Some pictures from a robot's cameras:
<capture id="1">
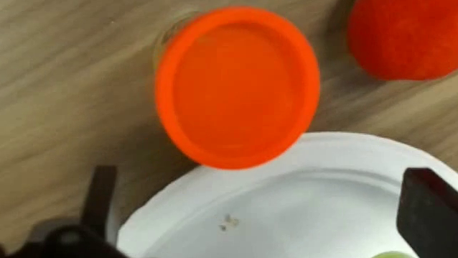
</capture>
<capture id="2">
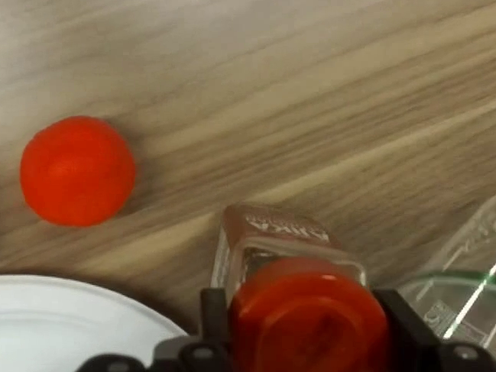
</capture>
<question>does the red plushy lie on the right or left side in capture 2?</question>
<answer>left</answer>
